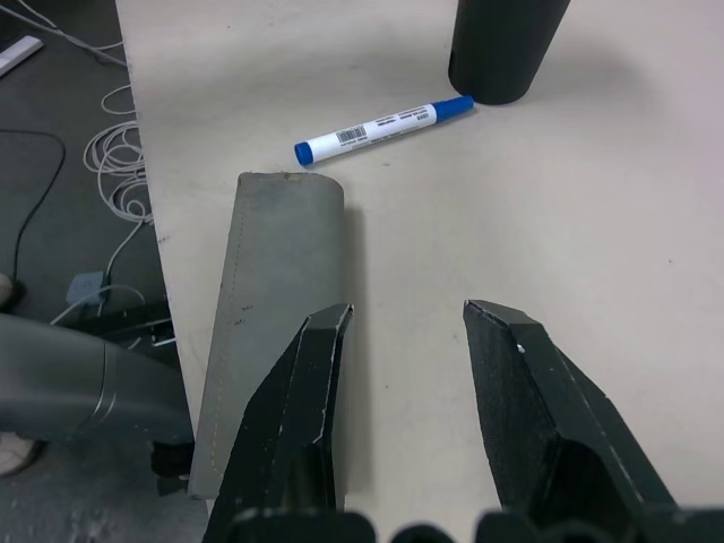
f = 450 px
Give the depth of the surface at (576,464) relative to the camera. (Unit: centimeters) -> 6.1
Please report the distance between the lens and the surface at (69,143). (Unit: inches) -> 45.0
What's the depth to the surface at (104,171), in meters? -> 1.097
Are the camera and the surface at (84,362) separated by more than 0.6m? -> No
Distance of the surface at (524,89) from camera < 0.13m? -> No
